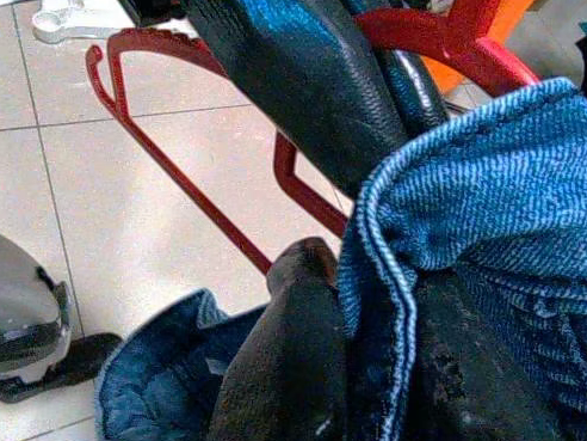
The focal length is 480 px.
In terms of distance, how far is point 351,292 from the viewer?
71 millimetres

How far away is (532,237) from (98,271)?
2.890ft

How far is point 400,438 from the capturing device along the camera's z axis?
6.4cm

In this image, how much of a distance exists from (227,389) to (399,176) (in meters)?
0.039

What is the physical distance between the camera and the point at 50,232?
88.7 cm

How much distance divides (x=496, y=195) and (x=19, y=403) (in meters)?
0.875

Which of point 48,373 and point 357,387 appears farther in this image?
point 48,373

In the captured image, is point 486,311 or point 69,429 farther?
point 69,429

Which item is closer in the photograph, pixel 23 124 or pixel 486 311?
pixel 486 311

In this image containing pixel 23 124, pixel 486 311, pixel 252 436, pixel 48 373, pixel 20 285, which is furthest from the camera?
pixel 23 124

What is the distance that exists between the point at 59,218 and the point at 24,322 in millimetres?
434

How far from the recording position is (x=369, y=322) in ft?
0.228

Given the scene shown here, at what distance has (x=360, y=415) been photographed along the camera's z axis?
0.065 m

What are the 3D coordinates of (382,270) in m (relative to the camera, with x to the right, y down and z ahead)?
(0.012, 0.007, 0.067)

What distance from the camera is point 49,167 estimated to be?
3.095ft

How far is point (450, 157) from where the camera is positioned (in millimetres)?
71

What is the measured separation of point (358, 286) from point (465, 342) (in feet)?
0.055

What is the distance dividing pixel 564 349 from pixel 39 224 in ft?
3.119

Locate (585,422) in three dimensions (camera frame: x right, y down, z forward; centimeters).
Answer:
(4.9, 3.4, 7.8)

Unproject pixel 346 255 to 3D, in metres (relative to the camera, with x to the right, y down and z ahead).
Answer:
(0.008, 0.005, 0.070)

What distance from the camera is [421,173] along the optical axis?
0.233ft

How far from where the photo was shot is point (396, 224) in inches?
2.94

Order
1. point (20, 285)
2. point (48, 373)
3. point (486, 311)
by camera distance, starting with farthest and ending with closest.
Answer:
point (48, 373) → point (20, 285) → point (486, 311)
